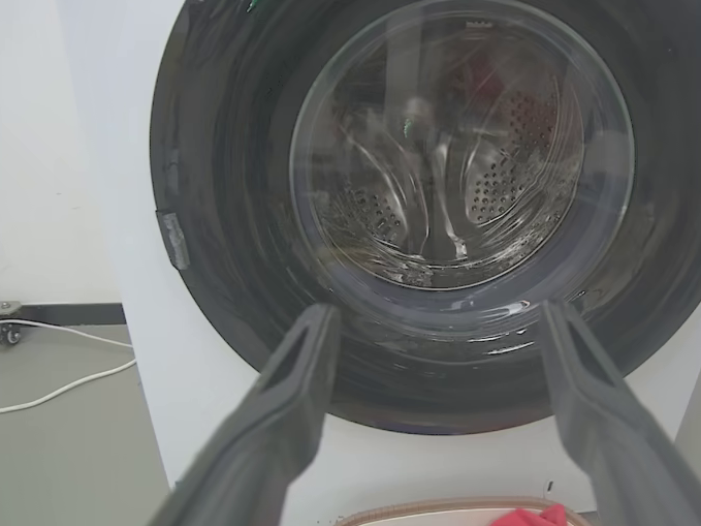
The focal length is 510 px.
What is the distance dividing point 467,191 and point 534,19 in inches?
6.55

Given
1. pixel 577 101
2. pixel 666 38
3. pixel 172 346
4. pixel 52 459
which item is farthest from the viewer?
pixel 52 459

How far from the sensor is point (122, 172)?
0.446m

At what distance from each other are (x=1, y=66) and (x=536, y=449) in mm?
1049

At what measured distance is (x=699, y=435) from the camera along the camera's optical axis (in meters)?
0.763

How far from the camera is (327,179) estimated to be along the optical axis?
0.465 m

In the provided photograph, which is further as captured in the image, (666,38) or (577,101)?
(577,101)

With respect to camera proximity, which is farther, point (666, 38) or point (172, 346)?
point (172, 346)

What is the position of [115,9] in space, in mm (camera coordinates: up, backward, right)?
(179, -399, -164)

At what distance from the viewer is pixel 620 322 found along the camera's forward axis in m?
0.445

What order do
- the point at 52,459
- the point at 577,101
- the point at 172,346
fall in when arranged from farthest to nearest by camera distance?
the point at 52,459
the point at 172,346
the point at 577,101

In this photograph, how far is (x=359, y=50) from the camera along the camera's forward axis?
402 mm

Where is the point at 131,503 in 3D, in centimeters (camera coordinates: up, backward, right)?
(-33.7, -76.0, -30.2)

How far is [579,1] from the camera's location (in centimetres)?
35.0

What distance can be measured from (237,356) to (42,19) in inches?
29.26

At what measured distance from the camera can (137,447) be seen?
2.820ft

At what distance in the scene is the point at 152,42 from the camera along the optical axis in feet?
1.334

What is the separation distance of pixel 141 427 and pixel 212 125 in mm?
663

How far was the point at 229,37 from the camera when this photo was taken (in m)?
0.373

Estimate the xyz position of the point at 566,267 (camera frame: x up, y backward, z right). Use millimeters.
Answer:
(-4, -493, 220)

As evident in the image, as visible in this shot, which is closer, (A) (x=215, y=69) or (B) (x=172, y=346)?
(A) (x=215, y=69)

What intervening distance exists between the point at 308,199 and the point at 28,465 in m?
0.689

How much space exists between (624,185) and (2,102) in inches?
40.83
